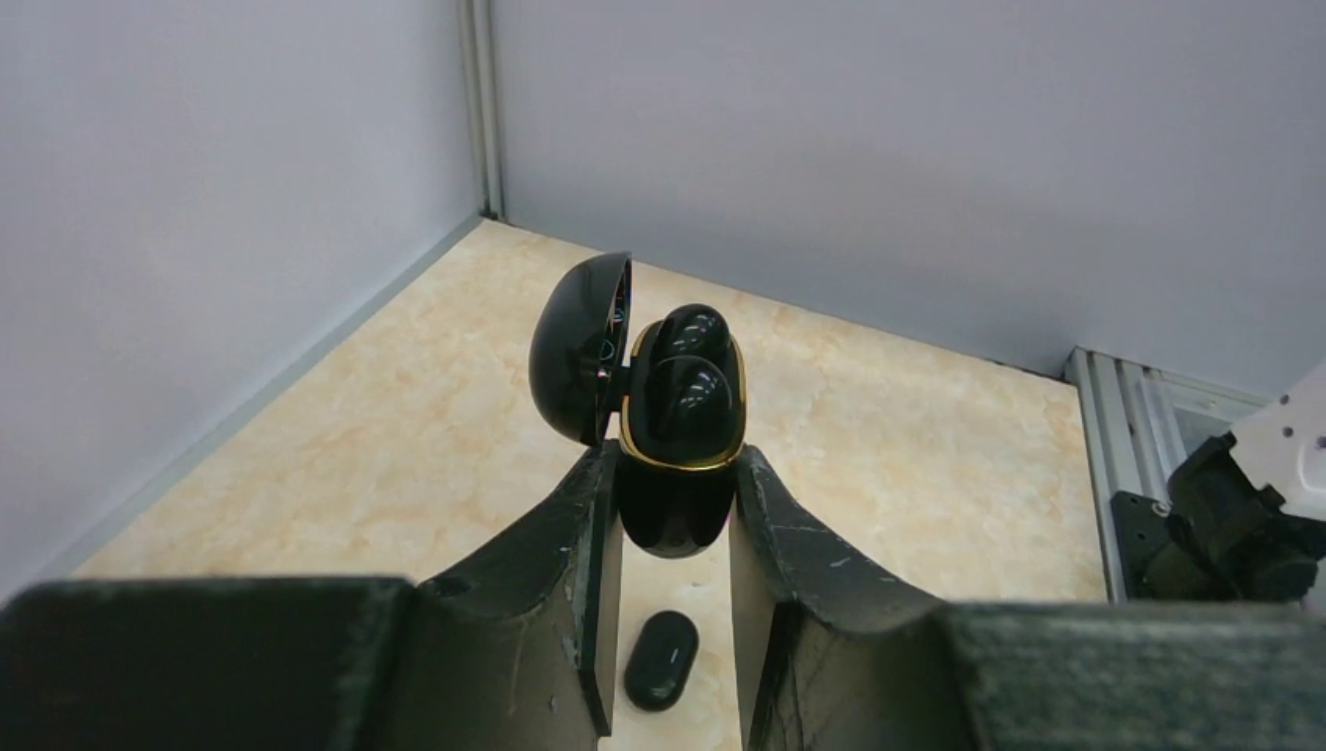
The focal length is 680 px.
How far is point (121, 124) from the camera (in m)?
0.44
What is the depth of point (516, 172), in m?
0.86
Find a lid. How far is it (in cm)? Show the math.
Position in the image: (577, 348)
Edges: (532, 342), (622, 351)
Apparent size = sqrt((622 - 532)^2 + (351 - 342)^2) = 90 px
Real size ≈ 1.6 cm
Distance from the camera = focal length * real size / apparent size = 680 * 1.6 / 90 = 12.1 cm
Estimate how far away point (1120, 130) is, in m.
0.61
